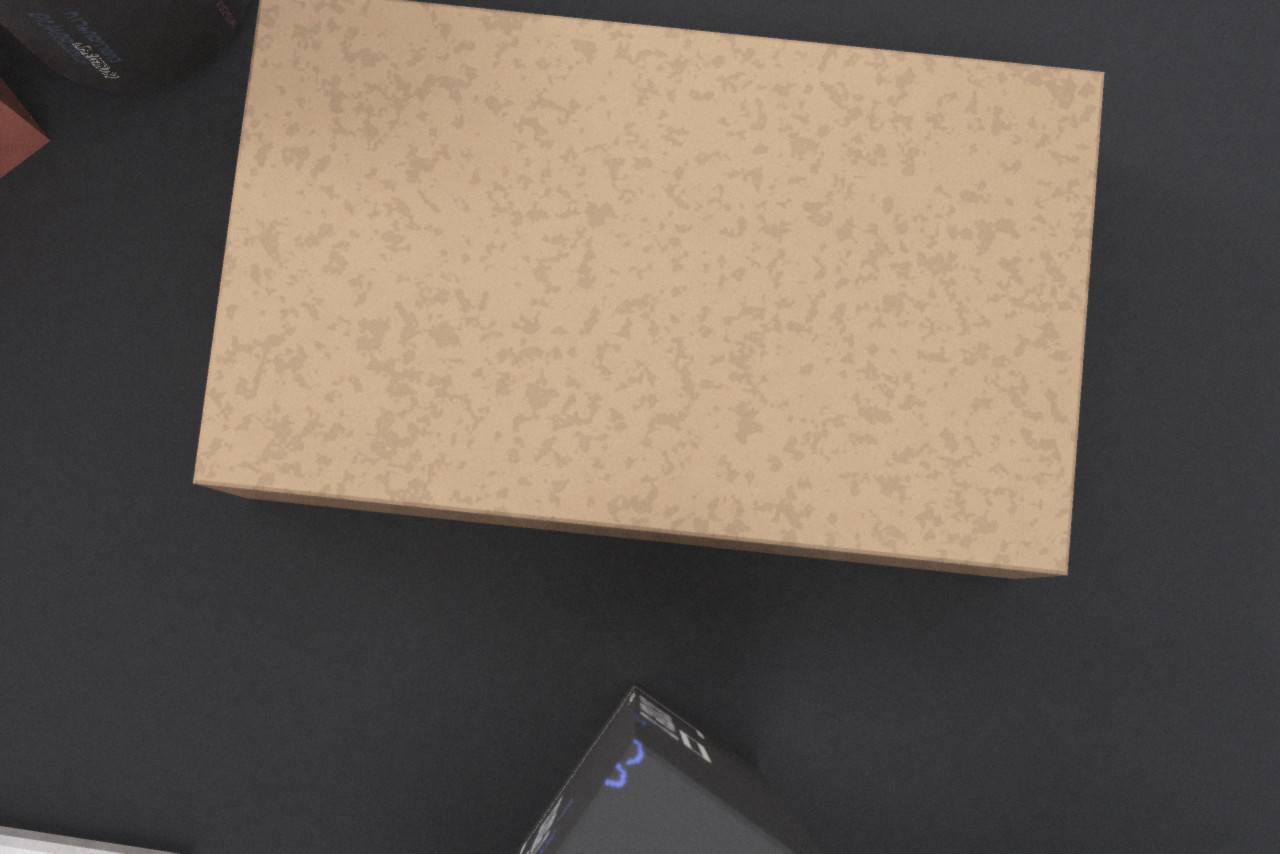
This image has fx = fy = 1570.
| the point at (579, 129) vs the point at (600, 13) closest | the point at (579, 129) |
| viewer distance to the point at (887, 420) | 339mm |
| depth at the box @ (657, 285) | 343mm |
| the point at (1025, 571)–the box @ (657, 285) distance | 101mm |
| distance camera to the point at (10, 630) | 382mm |
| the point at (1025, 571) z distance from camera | 339mm |
